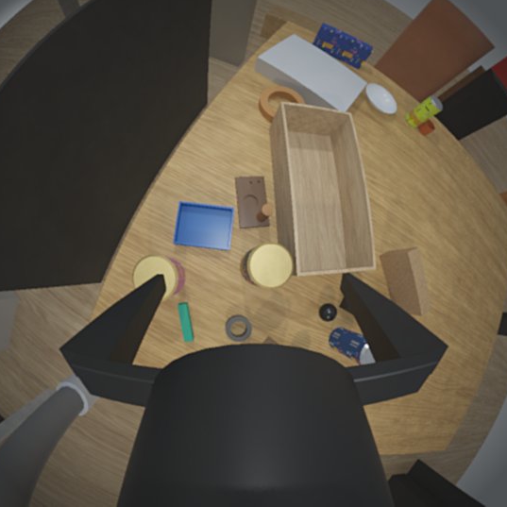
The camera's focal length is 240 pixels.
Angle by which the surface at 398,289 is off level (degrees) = 90 degrees
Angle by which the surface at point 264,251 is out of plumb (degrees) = 89 degrees
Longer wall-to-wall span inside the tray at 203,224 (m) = 0.100 metres
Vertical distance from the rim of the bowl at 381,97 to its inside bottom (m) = 0.030 metres
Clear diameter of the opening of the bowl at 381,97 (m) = 0.112 metres
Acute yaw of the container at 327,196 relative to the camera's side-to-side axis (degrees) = 87 degrees
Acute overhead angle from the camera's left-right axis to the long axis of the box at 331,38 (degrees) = 16 degrees
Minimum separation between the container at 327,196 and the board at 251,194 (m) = 0.016 metres
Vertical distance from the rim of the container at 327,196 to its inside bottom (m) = 0.101 metres
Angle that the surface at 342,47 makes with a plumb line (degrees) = 0 degrees
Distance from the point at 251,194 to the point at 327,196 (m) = 0.171 metres
